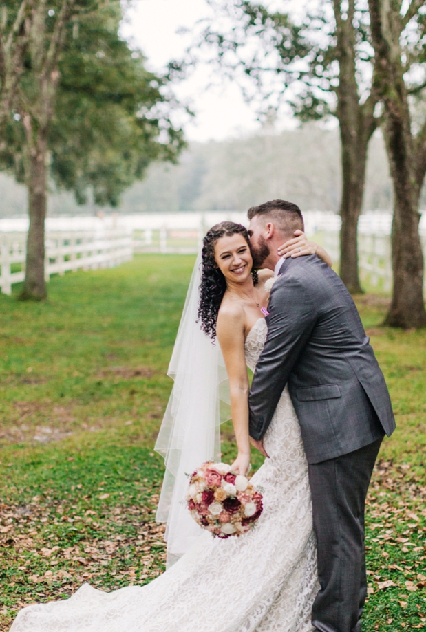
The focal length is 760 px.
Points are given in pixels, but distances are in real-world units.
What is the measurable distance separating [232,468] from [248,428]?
0.24m

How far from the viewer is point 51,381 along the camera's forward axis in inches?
411

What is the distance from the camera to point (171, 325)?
1509cm

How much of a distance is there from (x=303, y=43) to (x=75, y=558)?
14.3 m

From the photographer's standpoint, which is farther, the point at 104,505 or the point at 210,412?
the point at 104,505

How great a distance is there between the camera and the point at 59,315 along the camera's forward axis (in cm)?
1641

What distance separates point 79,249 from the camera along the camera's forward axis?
93.0 ft

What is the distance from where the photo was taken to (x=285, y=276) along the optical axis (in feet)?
11.6

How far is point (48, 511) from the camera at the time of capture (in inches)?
234

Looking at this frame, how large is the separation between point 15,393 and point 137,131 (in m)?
14.7

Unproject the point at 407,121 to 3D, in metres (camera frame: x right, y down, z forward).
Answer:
(3.06, -3.07, 11.75)

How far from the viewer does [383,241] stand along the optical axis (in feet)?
68.9

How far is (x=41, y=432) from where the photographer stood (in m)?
8.09

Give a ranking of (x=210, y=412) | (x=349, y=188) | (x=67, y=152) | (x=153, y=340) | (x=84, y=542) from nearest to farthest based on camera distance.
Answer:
(x=210, y=412), (x=84, y=542), (x=153, y=340), (x=349, y=188), (x=67, y=152)

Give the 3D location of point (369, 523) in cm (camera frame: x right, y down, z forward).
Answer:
(115, 152, 558)

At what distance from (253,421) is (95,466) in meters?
3.52

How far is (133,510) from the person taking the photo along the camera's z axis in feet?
19.5

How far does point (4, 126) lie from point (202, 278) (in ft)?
33.7

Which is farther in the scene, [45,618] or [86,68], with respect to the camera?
[86,68]

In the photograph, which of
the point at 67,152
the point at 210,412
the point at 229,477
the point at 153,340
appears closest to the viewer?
the point at 229,477

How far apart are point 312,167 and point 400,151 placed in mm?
63163

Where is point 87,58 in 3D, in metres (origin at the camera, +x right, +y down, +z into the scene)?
(-3.40, -6.95, 20.22)

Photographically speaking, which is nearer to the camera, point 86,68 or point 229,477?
point 229,477
